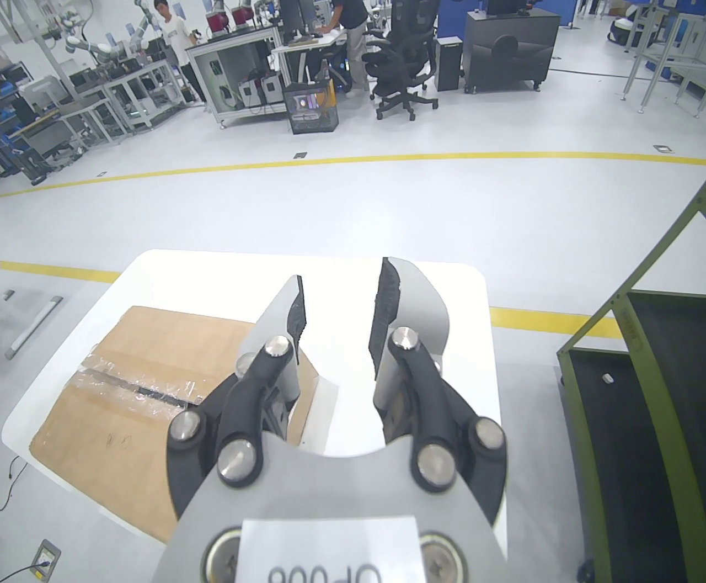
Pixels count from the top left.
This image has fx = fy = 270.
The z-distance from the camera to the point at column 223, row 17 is 289 centimeters.
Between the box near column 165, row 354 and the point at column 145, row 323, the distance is 8 centimeters.
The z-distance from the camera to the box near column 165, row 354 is 37 centimeters.
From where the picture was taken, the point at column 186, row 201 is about 229 centimeters away.
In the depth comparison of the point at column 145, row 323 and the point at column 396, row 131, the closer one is the point at column 145, row 323.
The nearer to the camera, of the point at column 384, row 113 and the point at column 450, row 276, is the point at column 450, row 276.
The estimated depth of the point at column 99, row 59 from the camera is 352 centimeters.
